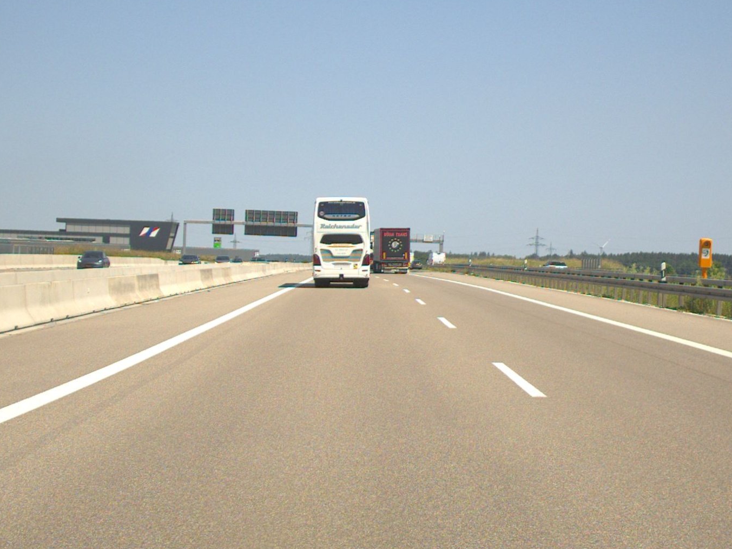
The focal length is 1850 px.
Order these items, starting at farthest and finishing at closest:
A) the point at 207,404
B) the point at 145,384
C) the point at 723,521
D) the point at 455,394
1. the point at 145,384
2. the point at 455,394
3. the point at 207,404
4. the point at 723,521

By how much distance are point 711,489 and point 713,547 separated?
233 cm

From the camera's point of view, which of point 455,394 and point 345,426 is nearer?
point 345,426

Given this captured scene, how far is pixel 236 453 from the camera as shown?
14.0m

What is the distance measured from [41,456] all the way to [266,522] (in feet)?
12.3

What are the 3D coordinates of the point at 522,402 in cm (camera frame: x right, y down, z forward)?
(159, 129, 1882)

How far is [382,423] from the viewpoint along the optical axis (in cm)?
1654

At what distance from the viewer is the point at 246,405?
60.3 ft

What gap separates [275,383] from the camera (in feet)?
70.1

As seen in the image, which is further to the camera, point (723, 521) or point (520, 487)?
point (520, 487)

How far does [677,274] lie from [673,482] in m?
44.4

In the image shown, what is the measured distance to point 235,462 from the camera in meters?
13.5

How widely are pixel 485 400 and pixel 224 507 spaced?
823cm

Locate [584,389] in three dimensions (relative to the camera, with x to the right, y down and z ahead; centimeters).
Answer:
(244, 128, 2067)

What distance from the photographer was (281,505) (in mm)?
11184

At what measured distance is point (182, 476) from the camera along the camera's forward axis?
12641 mm

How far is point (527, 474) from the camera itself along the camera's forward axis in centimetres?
1280

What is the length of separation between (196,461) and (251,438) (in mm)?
1682

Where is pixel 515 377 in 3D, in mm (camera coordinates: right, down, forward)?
(1844, 1255, 22784)

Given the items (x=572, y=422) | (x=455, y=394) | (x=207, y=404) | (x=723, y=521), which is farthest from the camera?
(x=455, y=394)

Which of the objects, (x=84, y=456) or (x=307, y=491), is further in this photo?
(x=84, y=456)

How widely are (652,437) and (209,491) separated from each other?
4.87 metres

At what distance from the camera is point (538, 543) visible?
9.81 m
